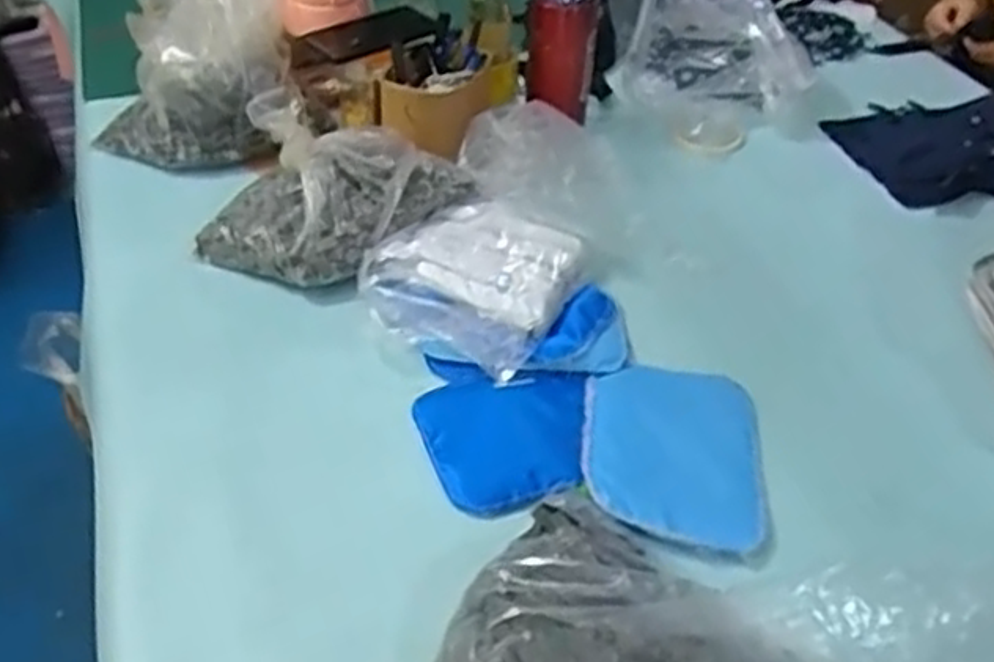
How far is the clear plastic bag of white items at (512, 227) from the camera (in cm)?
104.8
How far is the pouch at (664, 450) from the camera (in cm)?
85.4
